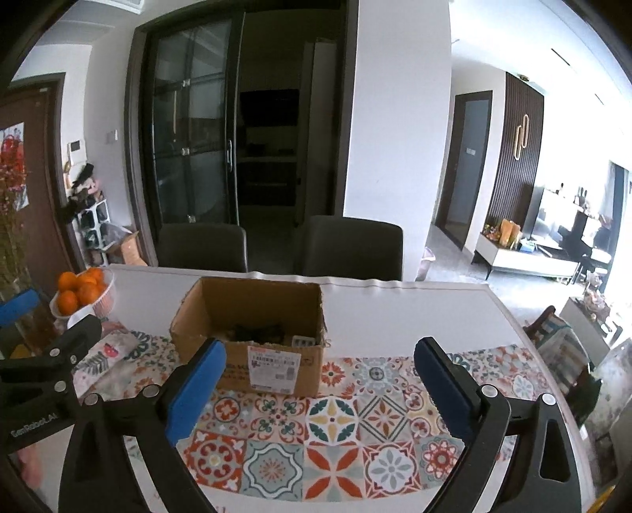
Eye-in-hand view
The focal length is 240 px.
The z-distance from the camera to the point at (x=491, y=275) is 2231 mm.
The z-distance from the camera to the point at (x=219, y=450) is 286 mm.
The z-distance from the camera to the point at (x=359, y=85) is 1053 mm.
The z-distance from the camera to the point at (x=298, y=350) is 314 mm.
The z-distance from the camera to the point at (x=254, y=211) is 3216 mm.
